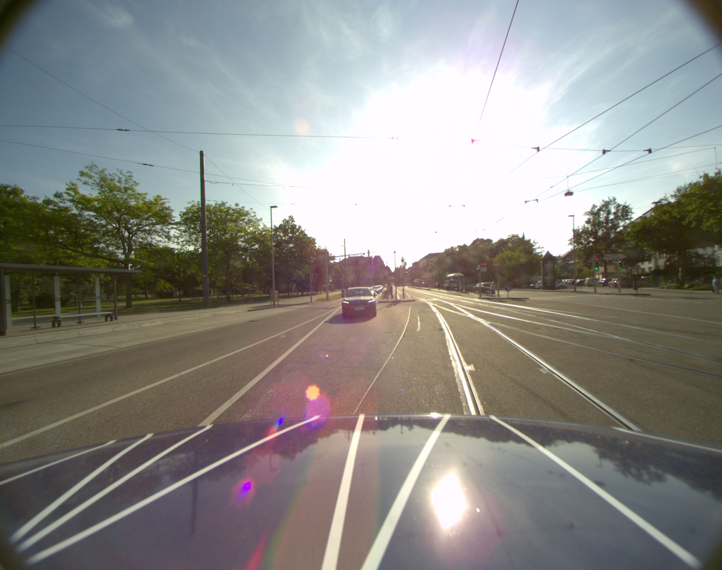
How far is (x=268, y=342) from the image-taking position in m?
8.16

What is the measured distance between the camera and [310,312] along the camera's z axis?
18.1m

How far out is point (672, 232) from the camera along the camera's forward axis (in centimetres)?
2763

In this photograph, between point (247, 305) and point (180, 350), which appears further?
point (247, 305)

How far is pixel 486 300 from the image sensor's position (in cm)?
2015

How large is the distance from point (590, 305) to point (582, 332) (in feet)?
27.3

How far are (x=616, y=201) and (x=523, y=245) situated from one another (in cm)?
1708

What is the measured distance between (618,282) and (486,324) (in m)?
43.6

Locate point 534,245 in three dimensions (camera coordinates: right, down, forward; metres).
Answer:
(45.07, -10.99, 66.45)

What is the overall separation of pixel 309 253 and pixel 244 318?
82.7ft

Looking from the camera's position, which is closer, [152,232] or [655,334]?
[655,334]

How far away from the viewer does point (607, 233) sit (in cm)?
5163

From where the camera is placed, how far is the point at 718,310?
10.5m

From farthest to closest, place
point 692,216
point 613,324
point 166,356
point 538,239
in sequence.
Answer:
point 538,239 → point 692,216 → point 613,324 → point 166,356

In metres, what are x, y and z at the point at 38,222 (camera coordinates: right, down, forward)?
(-22.52, -4.50, 17.60)

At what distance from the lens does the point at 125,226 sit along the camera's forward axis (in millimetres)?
22365

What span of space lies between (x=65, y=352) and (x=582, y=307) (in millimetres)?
21023

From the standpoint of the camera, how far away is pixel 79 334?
30.1 feet

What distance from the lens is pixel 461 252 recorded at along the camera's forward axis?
68512mm

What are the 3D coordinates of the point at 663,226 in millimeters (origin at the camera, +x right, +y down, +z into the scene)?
(34365, -7050, 28941)

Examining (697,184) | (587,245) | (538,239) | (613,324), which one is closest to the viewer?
(613,324)

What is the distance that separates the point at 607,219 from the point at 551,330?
2319 inches
